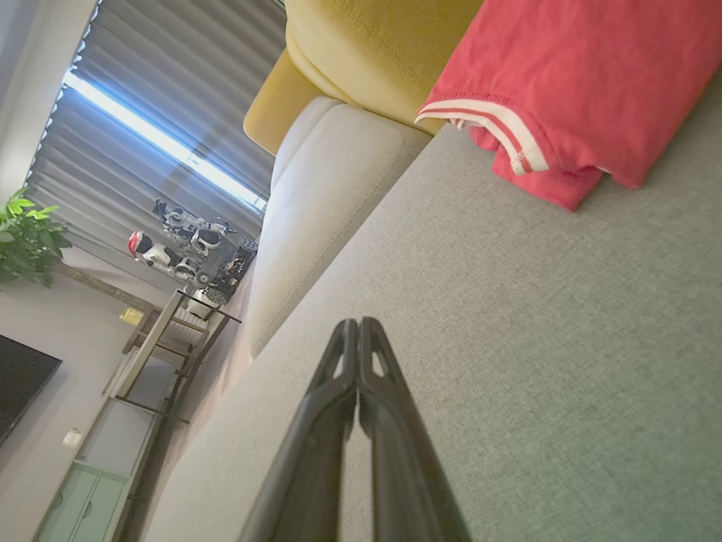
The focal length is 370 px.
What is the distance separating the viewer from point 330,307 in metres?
0.381

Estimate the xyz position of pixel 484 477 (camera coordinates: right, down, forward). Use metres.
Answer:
(0.057, 0.095, 0.163)

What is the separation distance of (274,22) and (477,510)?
13.290 ft

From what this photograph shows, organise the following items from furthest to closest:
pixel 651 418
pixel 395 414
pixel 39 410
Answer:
pixel 39 410 → pixel 651 418 → pixel 395 414

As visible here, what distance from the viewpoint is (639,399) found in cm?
13.5

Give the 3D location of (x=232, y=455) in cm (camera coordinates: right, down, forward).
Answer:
(-14.0, 20.1, 38.4)

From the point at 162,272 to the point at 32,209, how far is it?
3.991ft

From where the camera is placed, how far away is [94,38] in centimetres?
315.4

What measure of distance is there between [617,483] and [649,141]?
14.4 cm

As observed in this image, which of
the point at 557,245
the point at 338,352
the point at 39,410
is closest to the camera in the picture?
the point at 338,352

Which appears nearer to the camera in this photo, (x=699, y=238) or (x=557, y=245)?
(x=699, y=238)

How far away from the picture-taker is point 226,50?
11.166ft

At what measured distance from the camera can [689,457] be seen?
0.382 feet

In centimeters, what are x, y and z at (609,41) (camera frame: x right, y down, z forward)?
(11.8, -10.9, 18.1)

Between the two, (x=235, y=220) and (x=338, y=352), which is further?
(x=235, y=220)

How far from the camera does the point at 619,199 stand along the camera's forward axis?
181 millimetres

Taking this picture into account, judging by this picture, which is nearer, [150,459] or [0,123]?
[150,459]

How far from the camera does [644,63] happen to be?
17.0 cm

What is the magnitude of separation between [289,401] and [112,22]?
4115 millimetres

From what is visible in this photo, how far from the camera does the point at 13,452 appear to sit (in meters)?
2.020

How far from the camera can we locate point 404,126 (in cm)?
71.4

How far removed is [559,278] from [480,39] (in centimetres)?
18.1

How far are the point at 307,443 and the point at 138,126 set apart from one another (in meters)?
4.226
